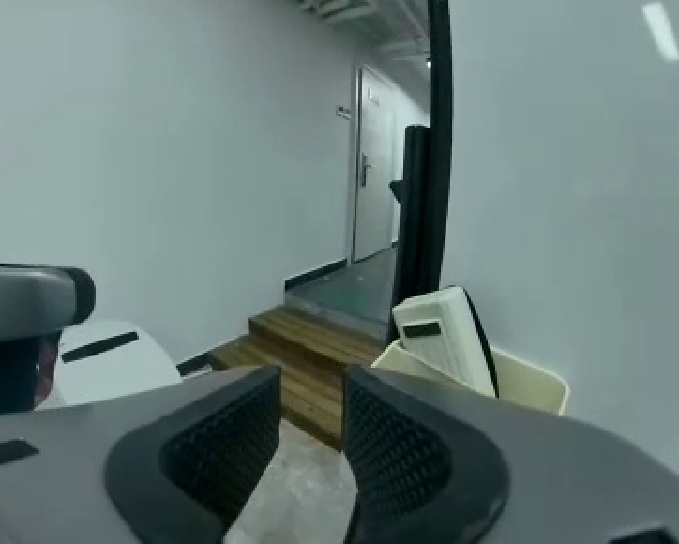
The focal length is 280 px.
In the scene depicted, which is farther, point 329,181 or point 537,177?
point 329,181

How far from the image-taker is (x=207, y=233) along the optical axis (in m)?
1.47

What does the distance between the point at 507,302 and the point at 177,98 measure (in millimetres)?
1586

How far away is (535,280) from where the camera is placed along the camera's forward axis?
0.577ft

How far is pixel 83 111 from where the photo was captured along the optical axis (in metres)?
0.78

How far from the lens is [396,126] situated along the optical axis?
3.25 meters

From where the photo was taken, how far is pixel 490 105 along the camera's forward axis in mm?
172

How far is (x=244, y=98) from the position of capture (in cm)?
144.6

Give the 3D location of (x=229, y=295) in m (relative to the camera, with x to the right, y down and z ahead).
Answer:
(-0.679, 0.160, 1.696)

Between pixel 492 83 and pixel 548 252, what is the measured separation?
0.405 feet

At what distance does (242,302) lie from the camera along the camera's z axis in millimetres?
1803

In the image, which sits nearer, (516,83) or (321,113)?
(516,83)

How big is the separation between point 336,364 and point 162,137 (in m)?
1.50

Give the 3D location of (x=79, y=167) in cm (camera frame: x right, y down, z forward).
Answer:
(-108.8, -40.1, 84.4)

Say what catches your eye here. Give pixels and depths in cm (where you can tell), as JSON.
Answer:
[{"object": "cream bin", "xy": [520, 385], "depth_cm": 17.8}, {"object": "tall white panel", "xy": [642, 120]}]

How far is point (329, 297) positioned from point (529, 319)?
1.95m

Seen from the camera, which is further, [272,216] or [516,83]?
[272,216]

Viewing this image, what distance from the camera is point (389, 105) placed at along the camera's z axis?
9.864 ft
